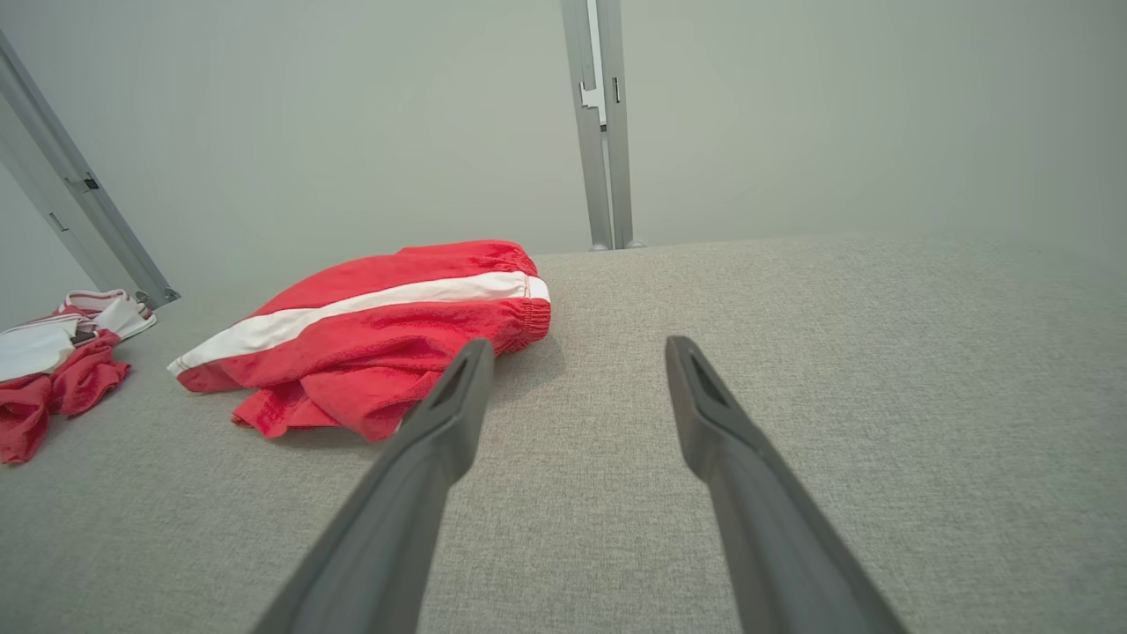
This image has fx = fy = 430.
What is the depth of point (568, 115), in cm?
67.9
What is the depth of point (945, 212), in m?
0.678
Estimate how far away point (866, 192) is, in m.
0.680
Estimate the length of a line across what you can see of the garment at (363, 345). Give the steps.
Physical size ≈ 23.0 cm
Endpoints: (240, 424), (519, 247)
Apparent size = √((519 - 240)² + (424 - 247)²) = 330 px
